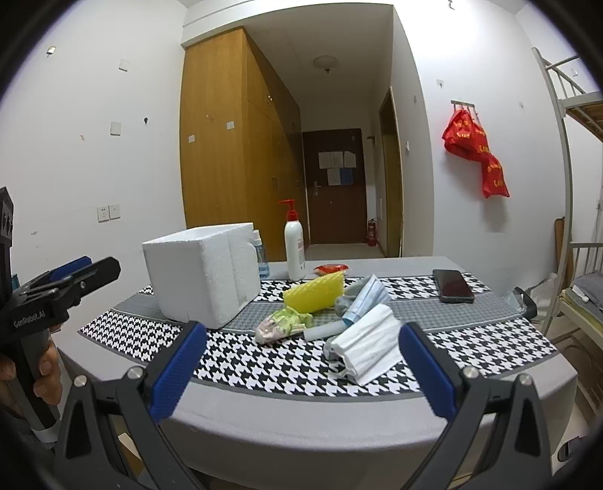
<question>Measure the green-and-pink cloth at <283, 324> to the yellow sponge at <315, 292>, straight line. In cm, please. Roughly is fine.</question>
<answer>approximately 8 centimetres</answer>
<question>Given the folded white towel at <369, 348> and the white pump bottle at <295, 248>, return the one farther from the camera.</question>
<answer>the white pump bottle</answer>
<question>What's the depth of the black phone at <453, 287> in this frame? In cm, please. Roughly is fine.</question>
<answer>approximately 41 centimetres</answer>
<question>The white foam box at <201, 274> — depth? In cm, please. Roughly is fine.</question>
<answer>approximately 34 centimetres</answer>
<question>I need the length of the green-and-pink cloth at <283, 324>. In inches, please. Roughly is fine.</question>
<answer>approximately 4 inches</answer>
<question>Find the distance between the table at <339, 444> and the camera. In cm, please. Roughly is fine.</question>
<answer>approximately 16 centimetres</answer>
